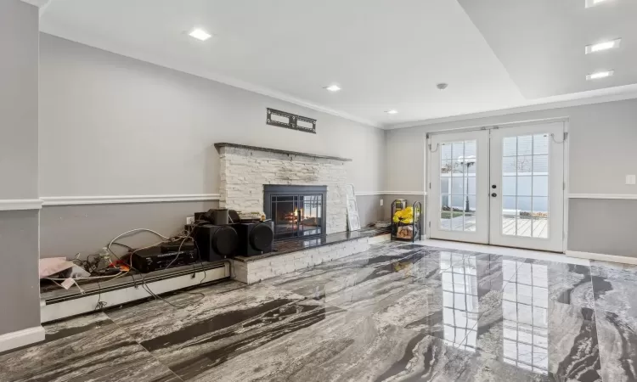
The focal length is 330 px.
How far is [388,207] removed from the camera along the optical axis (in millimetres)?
6992

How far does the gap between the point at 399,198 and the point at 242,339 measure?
5.23 meters

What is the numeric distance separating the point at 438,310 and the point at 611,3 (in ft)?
8.09

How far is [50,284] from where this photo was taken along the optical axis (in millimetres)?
2549

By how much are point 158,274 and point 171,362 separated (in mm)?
1270

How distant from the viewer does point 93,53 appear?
298 centimetres

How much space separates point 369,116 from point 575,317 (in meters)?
4.33

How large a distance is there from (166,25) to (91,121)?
3.72 ft

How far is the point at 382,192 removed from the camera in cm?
694

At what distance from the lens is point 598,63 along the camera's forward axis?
3209 mm

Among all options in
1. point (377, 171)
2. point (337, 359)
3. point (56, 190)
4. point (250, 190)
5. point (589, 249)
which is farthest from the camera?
point (377, 171)

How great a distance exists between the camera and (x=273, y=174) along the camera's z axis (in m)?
4.38

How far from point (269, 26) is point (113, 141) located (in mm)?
1830

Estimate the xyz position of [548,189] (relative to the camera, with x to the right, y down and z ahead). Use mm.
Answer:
(3685, -20, 5230)

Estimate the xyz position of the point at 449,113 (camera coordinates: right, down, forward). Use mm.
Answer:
(2328, -1379, 5785)

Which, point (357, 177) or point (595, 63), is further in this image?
point (357, 177)

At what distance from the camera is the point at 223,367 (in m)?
1.86

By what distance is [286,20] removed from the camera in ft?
8.55

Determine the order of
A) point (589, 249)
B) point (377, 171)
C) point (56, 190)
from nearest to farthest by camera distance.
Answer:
point (56, 190)
point (589, 249)
point (377, 171)

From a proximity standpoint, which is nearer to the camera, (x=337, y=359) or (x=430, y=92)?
(x=337, y=359)

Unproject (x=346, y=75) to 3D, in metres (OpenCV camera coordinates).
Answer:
(0.33, -1.37, 3.88)

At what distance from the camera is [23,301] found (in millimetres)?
2127

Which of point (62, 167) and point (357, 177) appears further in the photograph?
point (357, 177)
